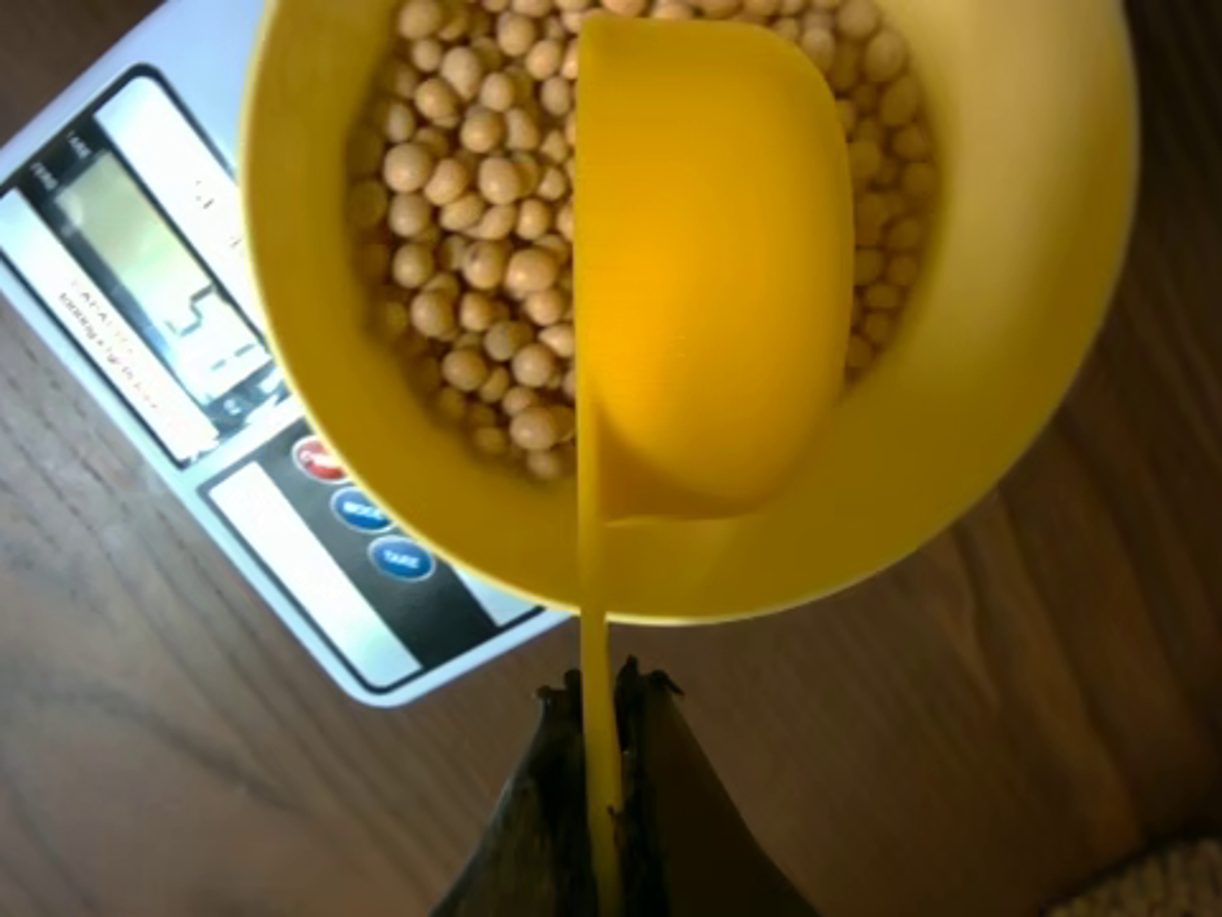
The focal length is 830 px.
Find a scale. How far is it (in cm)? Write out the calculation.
Pixel: (100, 220)
Edges: (88, 72), (400, 702)
Span in the image = √((400 - 88)² + (702 - 72)²) = 703 px
Real span ≈ 15.4 cm
Depth = focal length · real span / span in the image = 830 · 15.4 / 703 = 18.2 cm
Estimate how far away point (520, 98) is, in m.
0.153
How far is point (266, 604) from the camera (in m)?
0.217
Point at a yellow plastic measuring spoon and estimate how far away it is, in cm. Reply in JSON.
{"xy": [711, 177], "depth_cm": 10.6}
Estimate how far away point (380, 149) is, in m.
0.157
